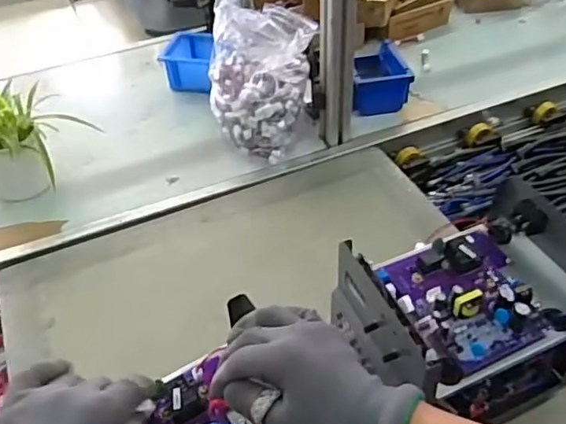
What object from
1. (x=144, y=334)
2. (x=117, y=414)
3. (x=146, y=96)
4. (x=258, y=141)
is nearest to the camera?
(x=117, y=414)

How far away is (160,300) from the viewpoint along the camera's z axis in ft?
2.563

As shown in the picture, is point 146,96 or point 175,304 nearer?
point 175,304

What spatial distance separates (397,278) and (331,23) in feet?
1.335

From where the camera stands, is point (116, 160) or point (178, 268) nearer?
point (178, 268)

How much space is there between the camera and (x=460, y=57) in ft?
3.774

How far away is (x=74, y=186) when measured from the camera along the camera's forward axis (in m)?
0.907

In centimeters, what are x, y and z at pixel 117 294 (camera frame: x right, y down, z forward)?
(-21.7, 10.8, 77.8)

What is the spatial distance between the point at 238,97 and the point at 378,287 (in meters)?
0.462

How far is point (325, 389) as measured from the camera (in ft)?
1.309

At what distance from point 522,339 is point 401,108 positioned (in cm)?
57.9

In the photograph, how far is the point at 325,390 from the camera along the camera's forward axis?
39.9cm

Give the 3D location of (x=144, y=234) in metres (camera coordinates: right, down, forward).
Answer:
(-0.196, 0.031, 0.837)

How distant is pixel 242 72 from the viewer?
90.8 centimetres

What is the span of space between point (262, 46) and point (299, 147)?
0.559 ft

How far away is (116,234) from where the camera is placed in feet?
2.721

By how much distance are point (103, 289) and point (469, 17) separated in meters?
0.956

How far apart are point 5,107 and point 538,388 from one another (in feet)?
2.559

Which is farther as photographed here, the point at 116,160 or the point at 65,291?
the point at 116,160

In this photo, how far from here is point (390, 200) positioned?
2.754ft

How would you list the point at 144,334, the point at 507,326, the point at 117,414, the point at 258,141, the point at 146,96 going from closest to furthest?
the point at 117,414 → the point at 507,326 → the point at 144,334 → the point at 258,141 → the point at 146,96

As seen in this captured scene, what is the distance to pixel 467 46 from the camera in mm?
1182

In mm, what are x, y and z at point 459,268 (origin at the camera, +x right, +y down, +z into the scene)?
(173, 55, 579)
